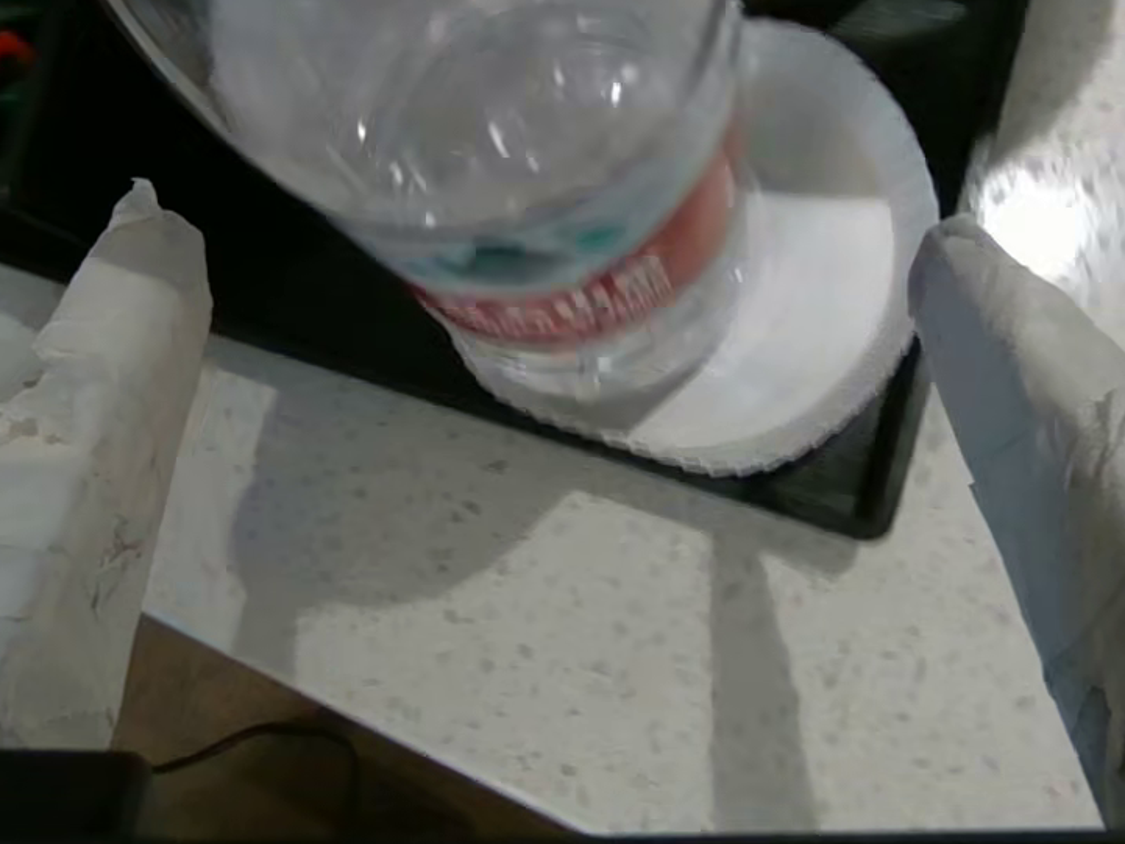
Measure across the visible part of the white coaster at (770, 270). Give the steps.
Physical span ≈ 8.9 cm
Edge pixels: (646, 455), (890, 93)
Span in pixels = sqrt((890 - 646)^2 + (455 - 93)^2) = 437 px
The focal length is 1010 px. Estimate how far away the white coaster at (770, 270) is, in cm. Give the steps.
Distance = focal length * physical span / span in pixels = 1010 * 8.9 / 437 = 20.6 cm
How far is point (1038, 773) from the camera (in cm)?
18.8
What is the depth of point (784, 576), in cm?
20.8
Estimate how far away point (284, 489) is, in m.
0.24
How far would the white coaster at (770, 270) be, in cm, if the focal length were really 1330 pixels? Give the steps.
Distance = focal length * physical span / span in pixels = 1330 * 8.9 / 437 = 27.1 cm
